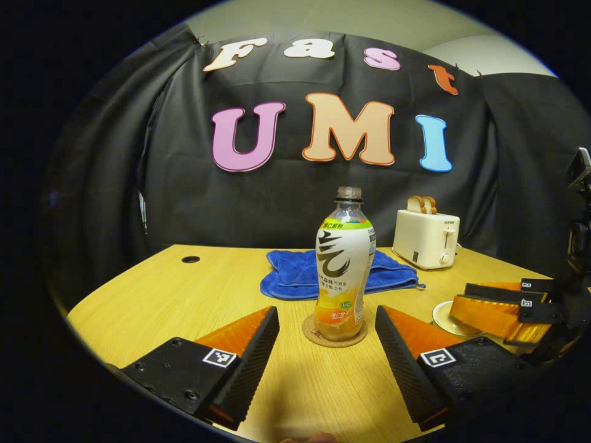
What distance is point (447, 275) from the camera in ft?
1.208

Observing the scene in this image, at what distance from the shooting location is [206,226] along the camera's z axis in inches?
26.84

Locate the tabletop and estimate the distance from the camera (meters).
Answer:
(181, 295), 0.298 meters

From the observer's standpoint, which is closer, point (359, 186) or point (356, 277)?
point (356, 277)

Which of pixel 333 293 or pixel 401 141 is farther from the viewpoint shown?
pixel 401 141

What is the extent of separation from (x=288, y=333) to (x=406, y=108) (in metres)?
0.978

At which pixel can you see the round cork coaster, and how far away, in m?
(335, 343), 0.191 m

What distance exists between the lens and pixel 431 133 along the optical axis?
0.624 m

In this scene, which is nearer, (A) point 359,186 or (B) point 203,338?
(B) point 203,338

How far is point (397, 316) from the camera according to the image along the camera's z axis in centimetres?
10.7

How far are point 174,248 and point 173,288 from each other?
0.320 metres

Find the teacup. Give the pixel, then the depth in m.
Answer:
(446, 315), 0.159 m

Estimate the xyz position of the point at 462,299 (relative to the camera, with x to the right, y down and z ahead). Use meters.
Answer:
(0.180, 0.100, 0.142)

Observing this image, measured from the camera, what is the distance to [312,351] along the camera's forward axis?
184 millimetres

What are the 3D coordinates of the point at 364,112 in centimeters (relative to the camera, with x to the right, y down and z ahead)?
(25.0, -49.0, 62.6)

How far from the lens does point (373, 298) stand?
0.310 meters

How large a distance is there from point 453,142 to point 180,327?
1.121 metres

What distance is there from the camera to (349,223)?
0.171 m

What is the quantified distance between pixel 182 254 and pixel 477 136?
1319 millimetres

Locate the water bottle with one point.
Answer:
(342, 264)

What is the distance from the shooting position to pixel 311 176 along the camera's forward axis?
664 millimetres
